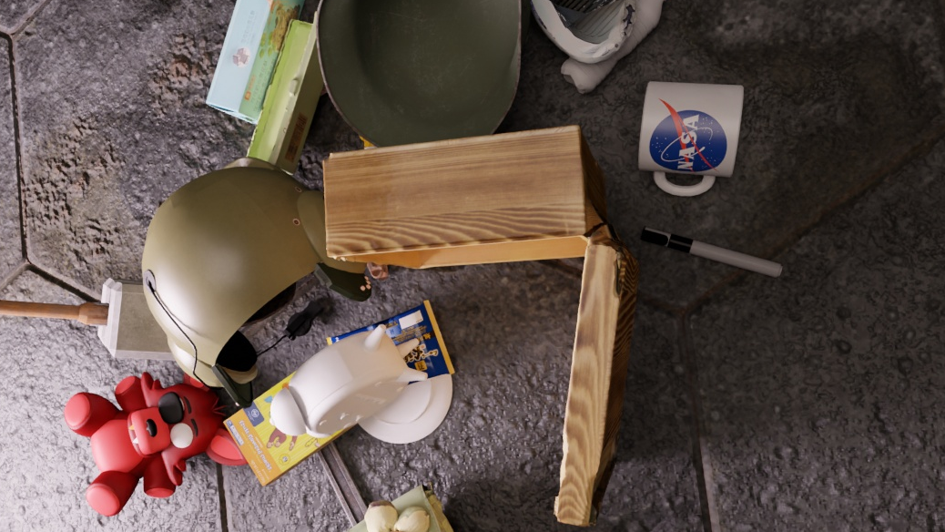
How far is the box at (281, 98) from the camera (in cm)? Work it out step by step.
Edges: (313, 25), (267, 163)
True span parallel to the image plane ~ 17.5 cm
Span in the image = sqrt((313 - 267)**2 + (163 - 25)**2) = 145 px
Focal length ~ 840 px
Depth = focal length * true span / span in the image = 840 * 17.5 / 145 = 101.4 cm
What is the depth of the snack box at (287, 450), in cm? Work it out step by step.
Edges: (262, 485), (346, 427)
True span parallel to the image plane ~ 12.2 cm
Span in the image = sqrt((346 - 262)**2 + (485 - 427)**2) = 102 px
Depth = focal length * true span / span in the image = 840 * 12.2 / 102 = 100.5 cm
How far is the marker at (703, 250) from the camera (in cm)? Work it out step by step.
Edges: (641, 233), (782, 272)
True span parallel to the image plane ~ 15.3 cm
Span in the image = sqrt((782 - 641)**2 + (272 - 233)**2) = 146 px
Depth = focal length * true span / span in the image = 840 * 15.3 / 146 = 88.0 cm
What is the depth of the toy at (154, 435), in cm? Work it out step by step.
Edges: (86, 501), (239, 450)
True span parallel to the image plane ~ 20.0 cm
Span in the image = sqrt((239 - 86)**2 + (501 - 450)**2) = 161 px
Depth = focal length * true span / span in the image = 840 * 20.0 / 161 = 104.3 cm
